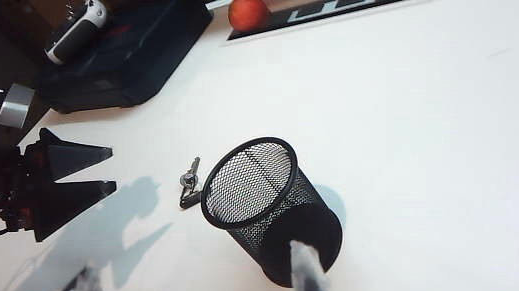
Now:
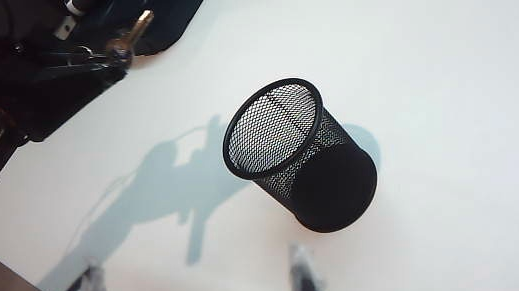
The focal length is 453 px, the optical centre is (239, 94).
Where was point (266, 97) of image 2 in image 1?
[244, 153]
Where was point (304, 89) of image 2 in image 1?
[280, 148]
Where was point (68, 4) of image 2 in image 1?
[49, 53]
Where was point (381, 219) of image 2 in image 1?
[345, 276]
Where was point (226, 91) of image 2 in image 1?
[201, 147]
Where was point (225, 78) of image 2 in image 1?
[201, 135]
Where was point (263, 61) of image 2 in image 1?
[239, 121]
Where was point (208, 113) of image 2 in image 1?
[182, 167]
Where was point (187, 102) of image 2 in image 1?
[161, 155]
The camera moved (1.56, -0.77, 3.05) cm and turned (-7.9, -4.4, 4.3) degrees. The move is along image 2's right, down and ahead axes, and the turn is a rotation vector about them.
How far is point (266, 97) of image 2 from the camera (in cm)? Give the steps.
In image 1: (244, 153)
Lens distortion: small
Corrected for the turn = (244, 153) rotated by (7.9, 4.4, -4.3) degrees = (281, 89)
Shift in x = 281 - 266 = 15 px
Pixels from centre = 281 - 239 = 42 px
Depth = (focal length * move right - pixels from centre * move ahead) / shift = (453 * 1.56 - 42 * 3.05) / 15 = (706.68 - 128.1) / 15 = 578.58 / 15 = 38.6 cm
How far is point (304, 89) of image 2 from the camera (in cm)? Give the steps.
In image 1: (280, 148)
Lens distortion: small
Corrected for the turn = (280, 148) rotated by (7.9, 4.4, -4.3) degrees = (317, 81)
Shift in x = 317 - 304 = 13 px
Pixels from centre = 317 - 239 = 78 px
Depth = (focal length * move right - pixels from centre * move ahead) / shift = (453 * 1.56 - 78 * 3.05) / 13 = (706.68 - 237.9) / 13 = 468.78 / 13 = 36.1 cm
